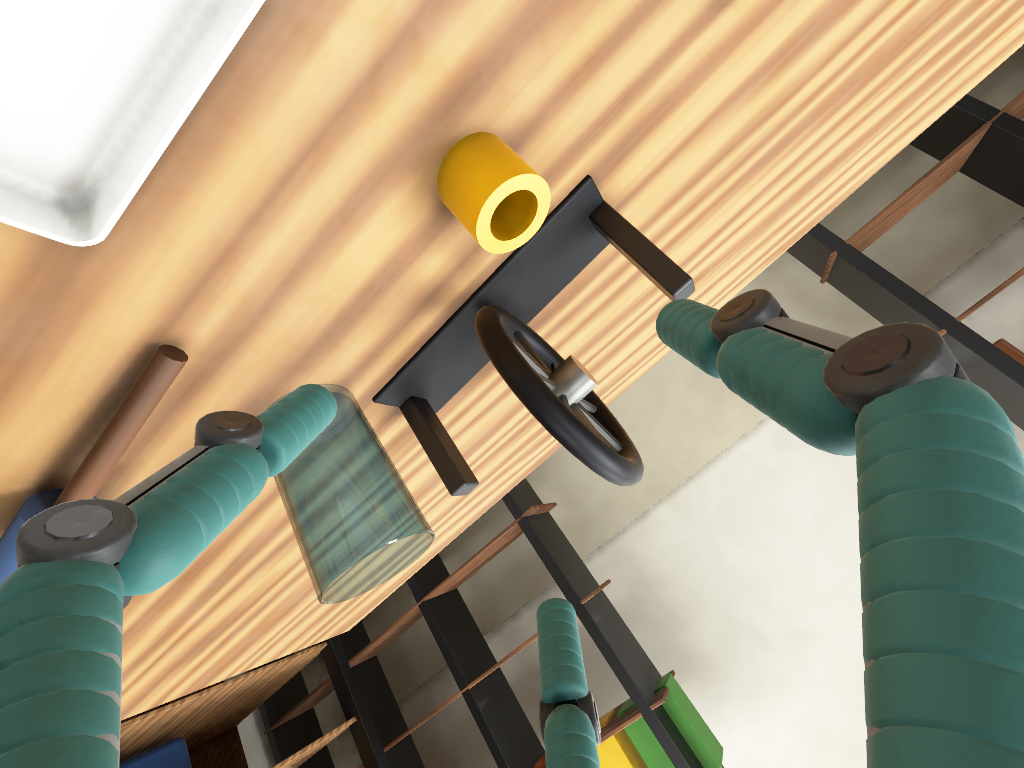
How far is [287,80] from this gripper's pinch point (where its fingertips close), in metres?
0.203

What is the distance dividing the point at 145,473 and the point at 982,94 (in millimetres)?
3793

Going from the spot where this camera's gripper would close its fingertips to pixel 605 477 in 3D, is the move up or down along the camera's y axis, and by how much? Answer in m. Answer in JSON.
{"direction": "down", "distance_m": 0.042}

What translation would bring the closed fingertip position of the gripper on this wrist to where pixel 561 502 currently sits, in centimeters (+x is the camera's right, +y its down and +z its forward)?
(33.0, 76.7, 290.9)

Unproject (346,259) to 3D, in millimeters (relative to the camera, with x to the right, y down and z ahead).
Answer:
(-110, -83, 305)

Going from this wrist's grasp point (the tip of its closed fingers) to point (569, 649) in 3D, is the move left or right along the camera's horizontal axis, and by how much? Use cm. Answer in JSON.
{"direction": "right", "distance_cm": 1.9}

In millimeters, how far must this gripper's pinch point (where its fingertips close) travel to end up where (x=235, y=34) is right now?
185

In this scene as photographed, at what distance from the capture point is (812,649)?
7.821 feet

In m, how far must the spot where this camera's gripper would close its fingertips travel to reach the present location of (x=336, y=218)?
0.201

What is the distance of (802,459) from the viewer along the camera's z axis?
2.544 m

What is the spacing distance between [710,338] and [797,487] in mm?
2921

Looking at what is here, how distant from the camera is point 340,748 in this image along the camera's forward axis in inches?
132.75

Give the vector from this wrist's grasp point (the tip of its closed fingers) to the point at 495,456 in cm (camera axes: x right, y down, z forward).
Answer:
(-2.9, 9.3, 59.4)

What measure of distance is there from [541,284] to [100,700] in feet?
1.378

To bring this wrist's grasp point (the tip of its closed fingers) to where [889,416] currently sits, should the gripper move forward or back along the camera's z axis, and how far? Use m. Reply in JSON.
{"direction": "back", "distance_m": 0.105}

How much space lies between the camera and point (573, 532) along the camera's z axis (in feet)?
9.853

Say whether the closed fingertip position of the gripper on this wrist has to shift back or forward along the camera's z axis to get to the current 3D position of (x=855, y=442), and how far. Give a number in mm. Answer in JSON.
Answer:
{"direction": "back", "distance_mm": 94}

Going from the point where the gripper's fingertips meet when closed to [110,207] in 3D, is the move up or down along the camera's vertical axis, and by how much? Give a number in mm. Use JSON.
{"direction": "up", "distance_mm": 99}

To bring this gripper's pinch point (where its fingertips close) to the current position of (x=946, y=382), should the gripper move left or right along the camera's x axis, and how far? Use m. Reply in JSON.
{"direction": "right", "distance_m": 0.055}

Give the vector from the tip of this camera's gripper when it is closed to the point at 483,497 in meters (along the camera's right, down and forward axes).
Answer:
(-0.057, 0.196, 0.733)
